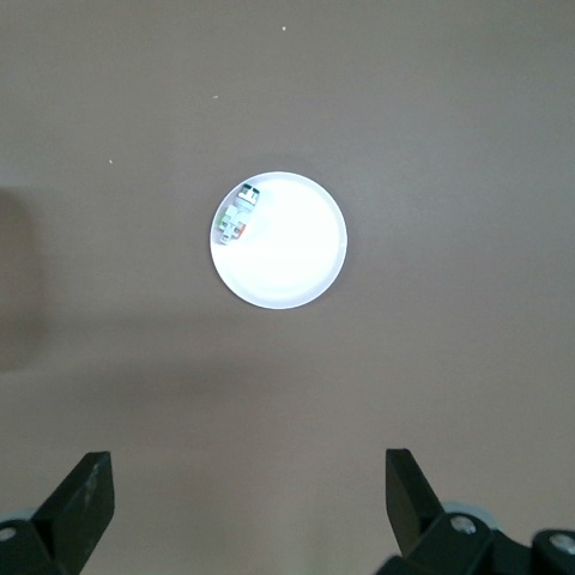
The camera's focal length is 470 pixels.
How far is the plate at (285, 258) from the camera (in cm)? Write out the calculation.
Actual size ≈ 18.6 cm
Edges: (278, 171), (278, 308)
Size in the image = 308 - 171 = 137 px
Distance = focal length · actual size / size in the image = 470 · 18.6 / 137 = 63.8 cm
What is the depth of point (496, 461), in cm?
68.0
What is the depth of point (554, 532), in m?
0.10
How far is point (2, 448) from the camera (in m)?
0.66
